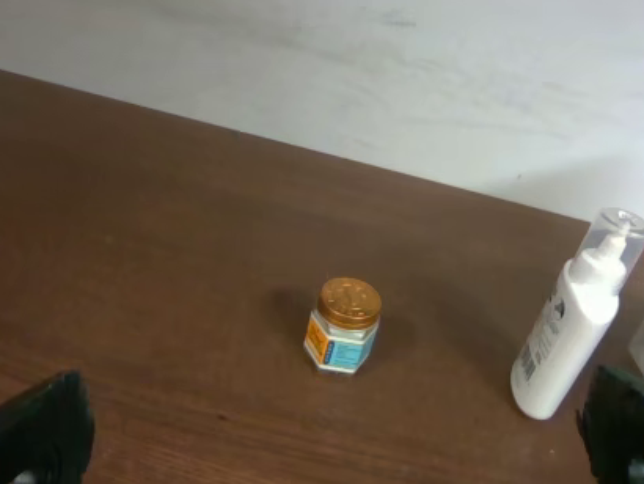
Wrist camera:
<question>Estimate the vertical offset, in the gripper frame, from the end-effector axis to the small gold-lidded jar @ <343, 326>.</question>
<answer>The TCP, moving up or down in the gripper's own frame to center on the small gold-lidded jar @ <343, 326>, needs to go 125 mm down.</answer>
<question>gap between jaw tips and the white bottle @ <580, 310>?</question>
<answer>Measured at the fingertips, my distance to the white bottle @ <580, 310> is 238 mm.</answer>
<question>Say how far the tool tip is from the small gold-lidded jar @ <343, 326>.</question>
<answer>The straight-line distance between the gripper tips and the small gold-lidded jar @ <343, 326> is 218 mm.</answer>
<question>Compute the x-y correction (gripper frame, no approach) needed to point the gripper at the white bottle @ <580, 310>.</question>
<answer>To center the white bottle @ <580, 310> on the tool axis, the gripper moves 135 mm right and 104 mm down.</answer>
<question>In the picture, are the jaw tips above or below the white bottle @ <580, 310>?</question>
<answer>The jaw tips appear below the white bottle @ <580, 310> in the picture.</answer>
